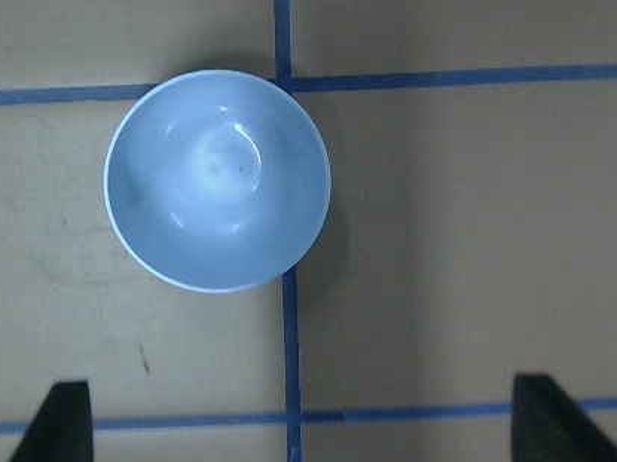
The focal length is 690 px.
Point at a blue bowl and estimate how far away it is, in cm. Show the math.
Position in the image: (217, 177)
Edges: (104, 181), (330, 181)
Apparent span = 330 - 104 = 226 px
Actual span ≈ 13.8 cm
Depth = focal length × actual span / apparent span = 690 × 13.8 / 226 = 42.1 cm
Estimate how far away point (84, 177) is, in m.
0.470
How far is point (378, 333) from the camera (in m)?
0.486
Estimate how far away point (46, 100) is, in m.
0.460
